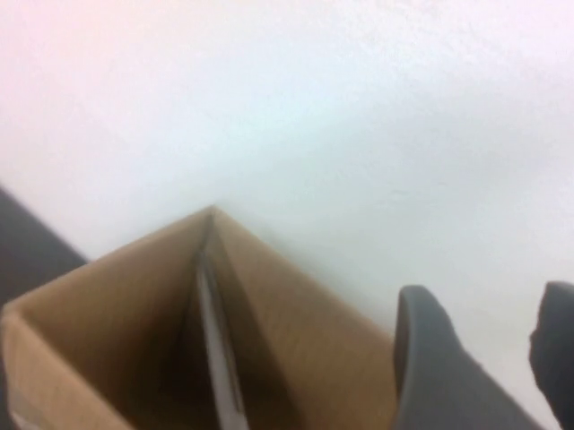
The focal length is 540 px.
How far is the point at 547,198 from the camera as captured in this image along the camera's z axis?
21.1 centimetres

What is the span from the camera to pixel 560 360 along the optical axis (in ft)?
0.341

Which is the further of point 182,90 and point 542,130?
point 182,90

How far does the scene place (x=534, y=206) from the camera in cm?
21.5

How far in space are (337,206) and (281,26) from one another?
0.090m

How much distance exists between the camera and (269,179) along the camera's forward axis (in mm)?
288

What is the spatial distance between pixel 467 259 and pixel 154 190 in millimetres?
198

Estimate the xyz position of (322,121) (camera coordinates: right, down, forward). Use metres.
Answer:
(0.021, -0.048, 0.257)

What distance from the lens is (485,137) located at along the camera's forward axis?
217mm

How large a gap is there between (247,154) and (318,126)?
0.049m

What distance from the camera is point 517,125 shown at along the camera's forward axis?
0.209 metres

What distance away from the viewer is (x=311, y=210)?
0.911ft

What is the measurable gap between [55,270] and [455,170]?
27.4 cm

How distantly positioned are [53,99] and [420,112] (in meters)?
0.264

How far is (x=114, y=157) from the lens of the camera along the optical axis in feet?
1.174

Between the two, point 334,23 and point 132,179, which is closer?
point 334,23

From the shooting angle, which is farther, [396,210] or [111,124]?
[111,124]

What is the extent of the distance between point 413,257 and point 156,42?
0.601ft

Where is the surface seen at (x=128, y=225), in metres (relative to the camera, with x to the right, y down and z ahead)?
(-0.104, 0.003, 0.374)

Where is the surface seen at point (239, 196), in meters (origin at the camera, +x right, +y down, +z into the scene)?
(-0.023, -0.014, 0.304)

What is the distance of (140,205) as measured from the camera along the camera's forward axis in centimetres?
36.0

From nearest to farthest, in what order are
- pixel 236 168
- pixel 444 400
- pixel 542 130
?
1. pixel 444 400
2. pixel 542 130
3. pixel 236 168

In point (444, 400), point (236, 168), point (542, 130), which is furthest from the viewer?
point (236, 168)
